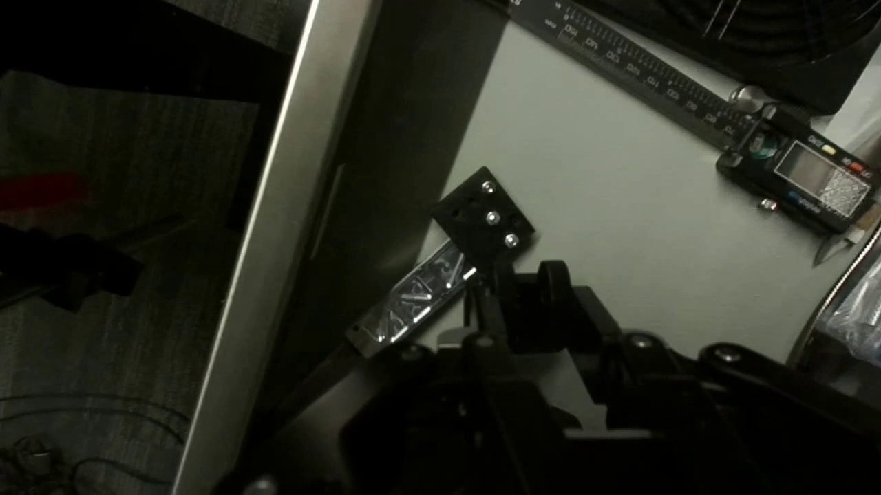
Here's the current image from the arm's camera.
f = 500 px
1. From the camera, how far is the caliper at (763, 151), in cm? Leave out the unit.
20.9
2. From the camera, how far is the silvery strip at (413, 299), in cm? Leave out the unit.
22.4
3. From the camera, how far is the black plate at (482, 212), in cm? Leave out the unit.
21.1
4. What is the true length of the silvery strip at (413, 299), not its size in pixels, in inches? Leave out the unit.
2.5
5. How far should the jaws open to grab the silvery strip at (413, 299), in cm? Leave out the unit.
2.1
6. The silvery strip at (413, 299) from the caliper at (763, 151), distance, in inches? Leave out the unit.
6.3
